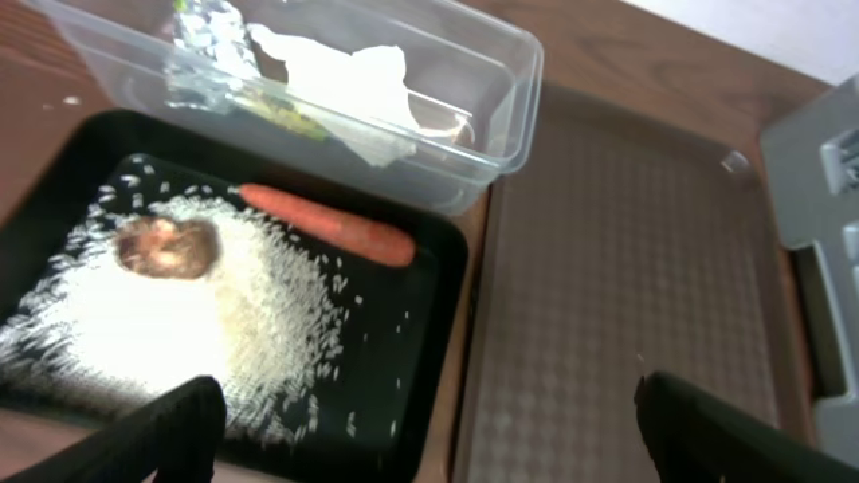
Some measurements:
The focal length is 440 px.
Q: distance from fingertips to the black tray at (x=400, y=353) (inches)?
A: 8.9 in.
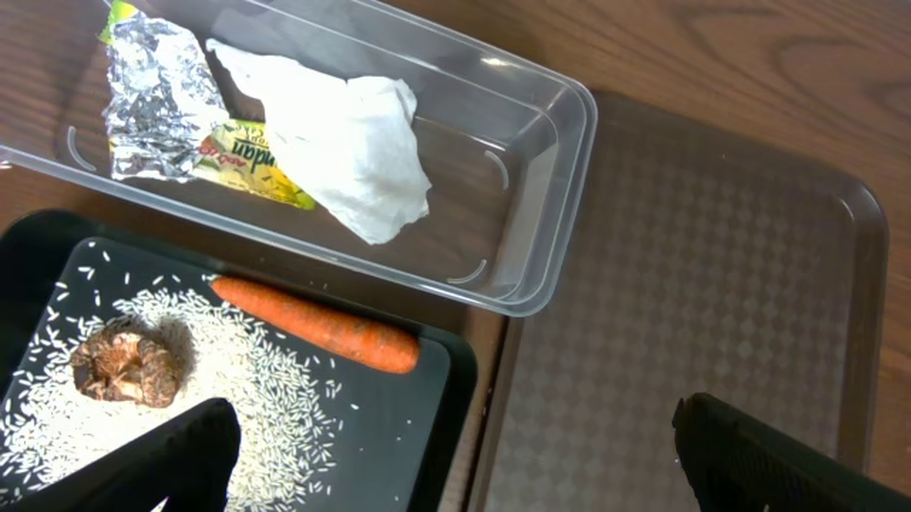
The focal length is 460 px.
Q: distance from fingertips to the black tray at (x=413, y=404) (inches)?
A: 8.9 in.
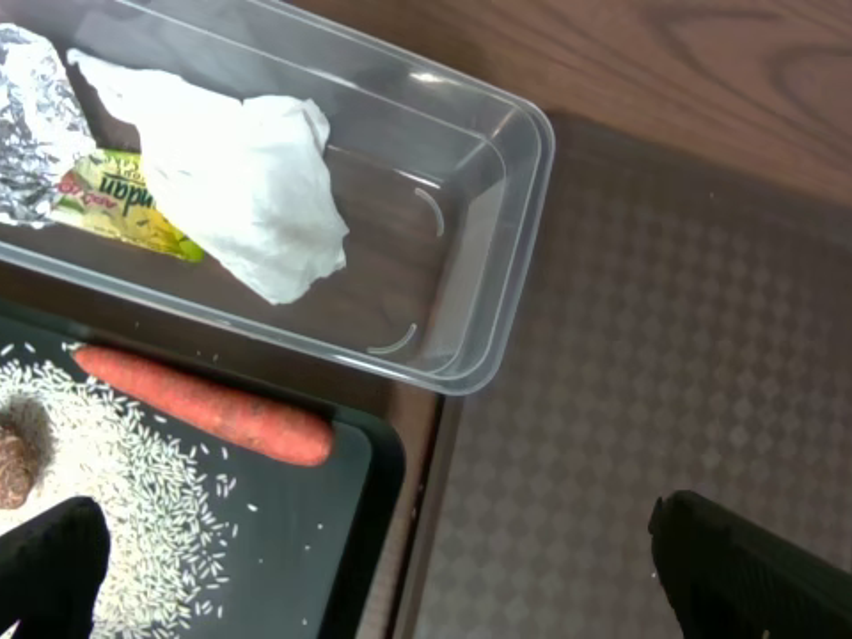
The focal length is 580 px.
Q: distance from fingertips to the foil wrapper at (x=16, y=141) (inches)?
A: 11.2 in.
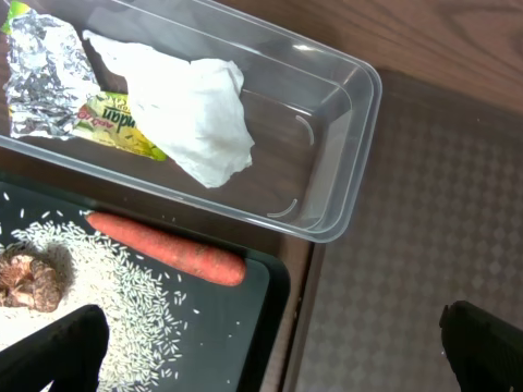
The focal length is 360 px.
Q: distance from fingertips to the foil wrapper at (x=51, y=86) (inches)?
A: 11.3 in.
